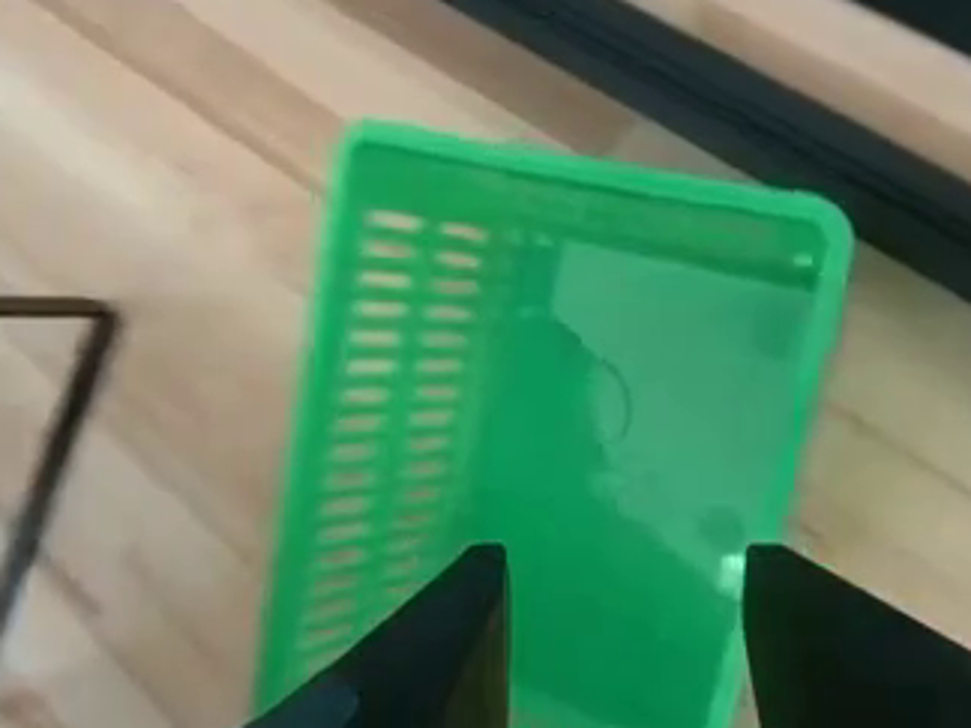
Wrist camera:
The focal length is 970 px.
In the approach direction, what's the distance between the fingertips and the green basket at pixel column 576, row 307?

0.154 meters

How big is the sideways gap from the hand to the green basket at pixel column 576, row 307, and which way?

Left 0.004 meters

